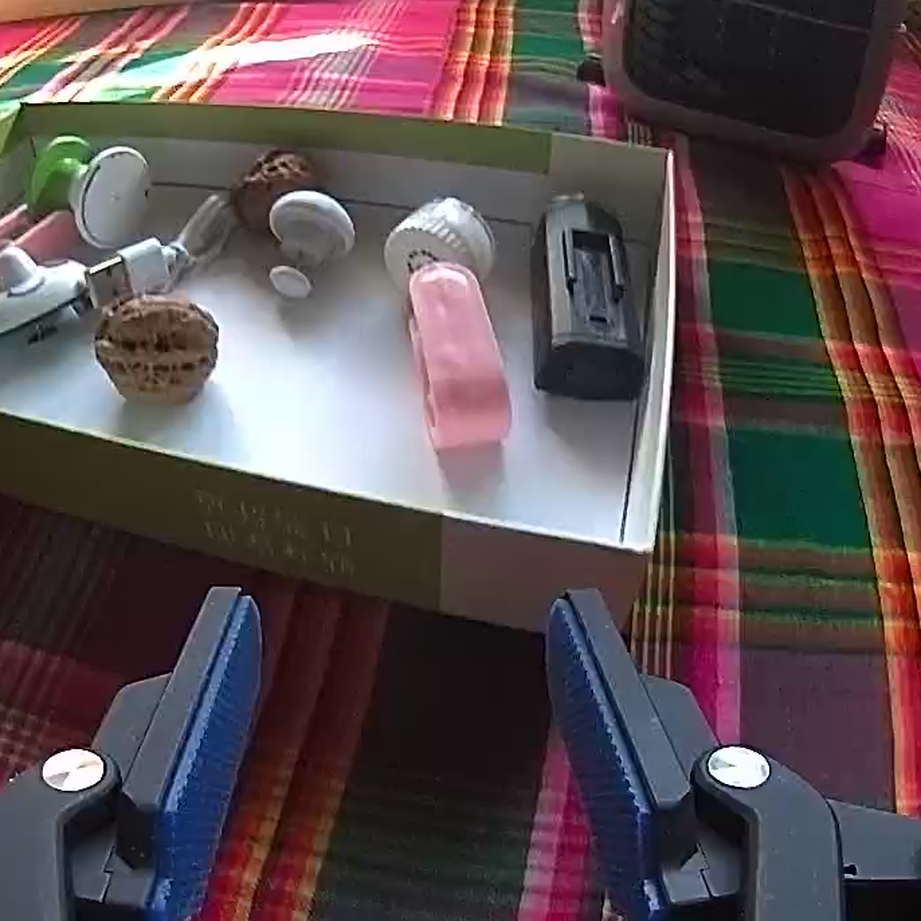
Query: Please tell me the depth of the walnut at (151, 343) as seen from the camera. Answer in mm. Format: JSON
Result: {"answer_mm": 198}
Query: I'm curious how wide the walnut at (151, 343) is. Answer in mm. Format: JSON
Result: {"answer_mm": 31}
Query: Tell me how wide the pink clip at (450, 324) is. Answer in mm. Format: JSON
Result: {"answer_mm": 20}
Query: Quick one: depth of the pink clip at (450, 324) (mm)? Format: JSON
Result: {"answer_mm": 195}
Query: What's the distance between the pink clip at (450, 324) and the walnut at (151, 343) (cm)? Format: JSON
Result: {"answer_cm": 7.4}
